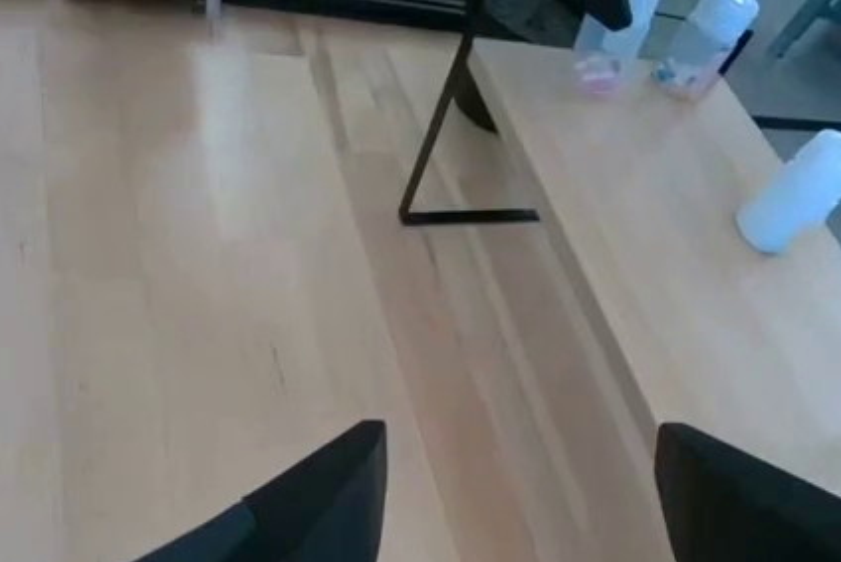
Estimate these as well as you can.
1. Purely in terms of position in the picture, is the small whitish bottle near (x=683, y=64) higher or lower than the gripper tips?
In the picture, the small whitish bottle near (x=683, y=64) appears higher than the gripper tips.
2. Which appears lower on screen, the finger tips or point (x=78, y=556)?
Point (x=78, y=556) is lower in the picture.
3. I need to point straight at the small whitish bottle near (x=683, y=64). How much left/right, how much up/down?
126 mm right and 83 mm up, then it's aligned.
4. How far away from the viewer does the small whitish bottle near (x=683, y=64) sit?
The small whitish bottle near (x=683, y=64) sits about 396 mm away.
